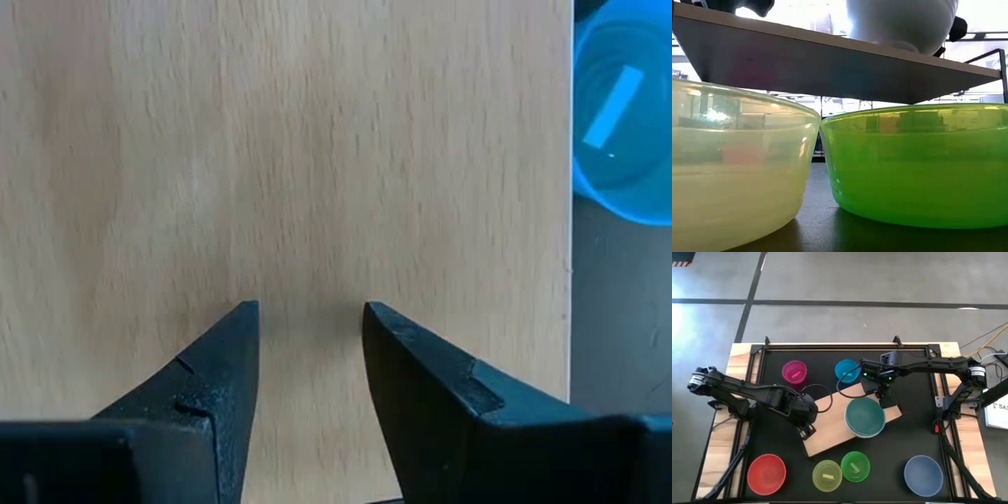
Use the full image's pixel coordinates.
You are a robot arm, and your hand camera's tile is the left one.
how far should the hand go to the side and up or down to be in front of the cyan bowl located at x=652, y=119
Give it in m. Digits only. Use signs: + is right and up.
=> 0.196, 0.037
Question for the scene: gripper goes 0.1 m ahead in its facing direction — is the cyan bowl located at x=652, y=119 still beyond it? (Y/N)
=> Y
